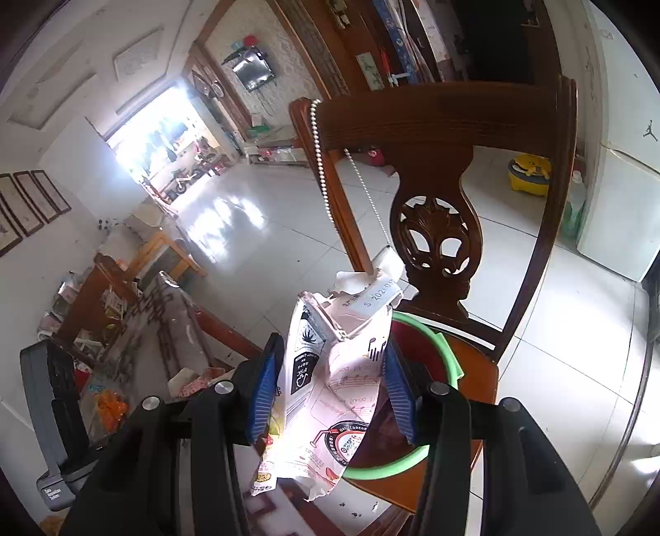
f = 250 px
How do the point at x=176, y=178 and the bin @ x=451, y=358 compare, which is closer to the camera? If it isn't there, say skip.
the bin @ x=451, y=358
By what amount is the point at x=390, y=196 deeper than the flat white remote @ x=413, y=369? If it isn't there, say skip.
skip
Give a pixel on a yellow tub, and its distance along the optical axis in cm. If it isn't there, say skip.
x=529, y=169, 106 centimetres
